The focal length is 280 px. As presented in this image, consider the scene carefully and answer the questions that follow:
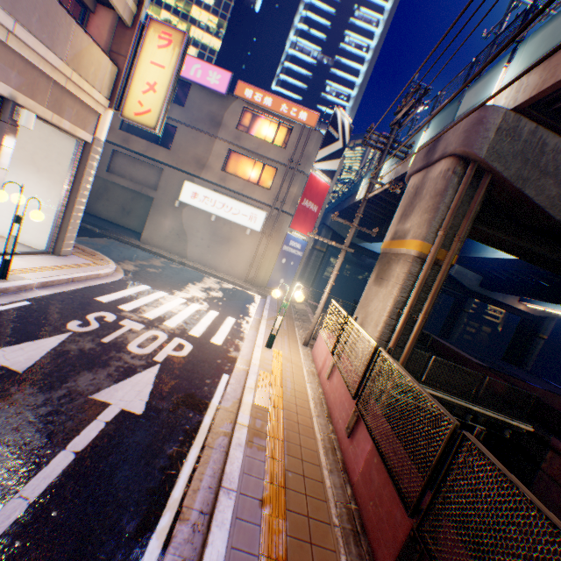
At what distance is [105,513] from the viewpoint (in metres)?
3.17

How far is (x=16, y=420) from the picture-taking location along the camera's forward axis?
3.83 metres

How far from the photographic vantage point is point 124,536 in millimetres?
3023

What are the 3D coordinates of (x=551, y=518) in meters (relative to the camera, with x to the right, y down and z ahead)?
(1.80, 1.58, 1.86)

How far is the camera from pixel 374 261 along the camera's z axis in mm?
75750

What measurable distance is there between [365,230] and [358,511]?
8.70m

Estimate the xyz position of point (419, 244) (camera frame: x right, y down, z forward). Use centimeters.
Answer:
(445, -114, 899)

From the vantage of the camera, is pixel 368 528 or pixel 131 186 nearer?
pixel 368 528

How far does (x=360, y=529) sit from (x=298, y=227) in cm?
1896

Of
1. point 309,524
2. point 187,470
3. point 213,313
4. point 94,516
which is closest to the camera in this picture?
point 94,516

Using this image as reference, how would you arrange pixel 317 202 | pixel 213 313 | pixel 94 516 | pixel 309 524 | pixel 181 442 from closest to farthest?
pixel 94 516 < pixel 309 524 < pixel 181 442 < pixel 213 313 < pixel 317 202

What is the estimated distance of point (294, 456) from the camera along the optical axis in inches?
193

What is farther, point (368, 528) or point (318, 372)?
point (318, 372)

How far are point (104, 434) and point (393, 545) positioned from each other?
411 cm

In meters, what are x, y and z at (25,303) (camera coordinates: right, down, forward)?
(-6.15, 0.56, 6.78)

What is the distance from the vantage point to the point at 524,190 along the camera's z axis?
27.1 ft

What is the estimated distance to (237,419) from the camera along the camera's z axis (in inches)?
208

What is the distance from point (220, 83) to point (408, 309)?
62.8ft

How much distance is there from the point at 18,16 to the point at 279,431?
417 inches

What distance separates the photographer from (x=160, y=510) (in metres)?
3.41

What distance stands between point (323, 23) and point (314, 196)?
135 ft

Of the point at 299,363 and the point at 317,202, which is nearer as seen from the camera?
the point at 299,363

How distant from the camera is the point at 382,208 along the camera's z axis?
23.6 m
